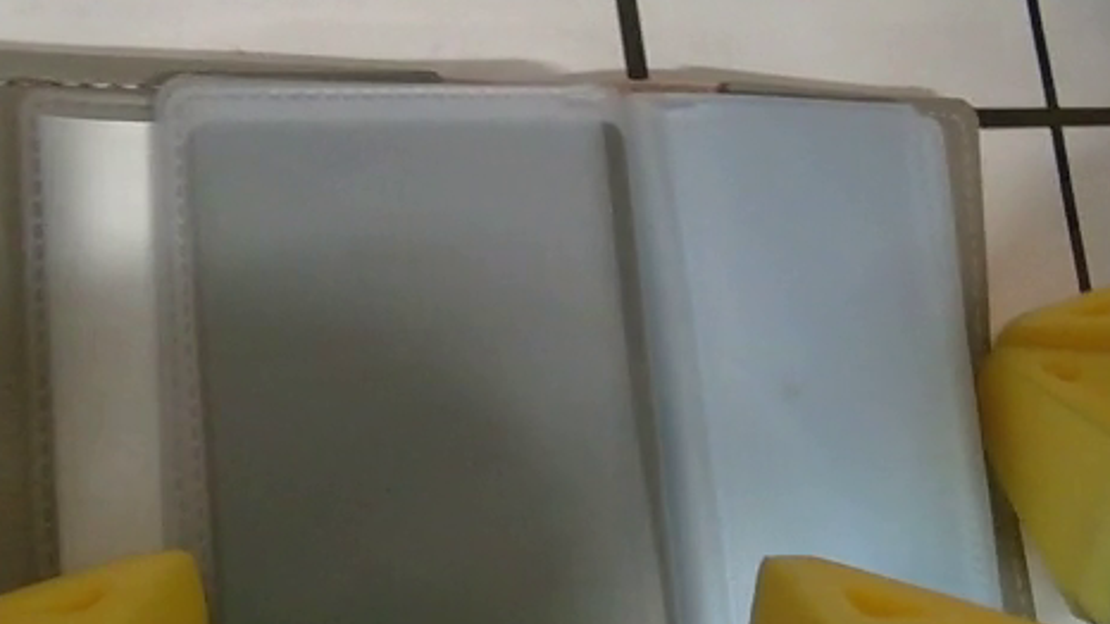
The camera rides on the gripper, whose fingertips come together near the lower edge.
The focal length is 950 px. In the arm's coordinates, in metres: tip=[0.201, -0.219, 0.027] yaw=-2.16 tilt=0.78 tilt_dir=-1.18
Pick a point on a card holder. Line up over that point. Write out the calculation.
Card holder: pixel (425, 468)
Going straight down, the gripper lands at: (434, 583)
Error right in the image ~ -0.001 m
Error up in the image ~ 0.012 m
Image right, in the arm's axes = (cos(yaw), sin(yaw)) = (cos(-2.16), sin(-2.16)) = (-0.556, -0.831)
Image up, in the arm's axes = (-sin(yaw), cos(yaw)) = (0.831, -0.556)
Move = error right * image right + error up * image up = -0.001 * (-0.556, -0.831) + 0.012 * (0.831, -0.556) = (0.011, -0.006) m
Goal = tip + move = (0.201, -0.219) + (0.011, -0.006) = (0.212, -0.225) m
Length of the move = sqrt(0.011**2 + (-0.006)**2) = 0.013 m
Lined up already (within 0.02 m)? 0.013 < 0.02, so yes
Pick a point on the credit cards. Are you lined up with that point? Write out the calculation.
Credit cards: pixel (401, 396)
Going straight down, the gripper lands at: (434, 583)
Error right in the image ~ -0.004 m
Error up in the image ~ 0.020 m
Image right, in the arm's axes = (cos(yaw), sin(yaw)) = (cos(-2.16), sin(-2.16)) = (-0.556, -0.831)
Image up, in the arm's axes = (-sin(yaw), cos(yaw)) = (0.831, -0.556)
Move = error right * image right + error up * image up = -0.004 * (-0.556, -0.831) + 0.020 * (0.831, -0.556) = (0.019, -0.008) m
Goal = tip + move = (0.201, -0.219) + (0.019, -0.008) = (0.220, -0.227) m
Length of the move = sqrt(0.019**2 + (-0.008)**2) = 0.021 m
Lined up (within 0.02 m)? 0.021 >= 0.02, so no
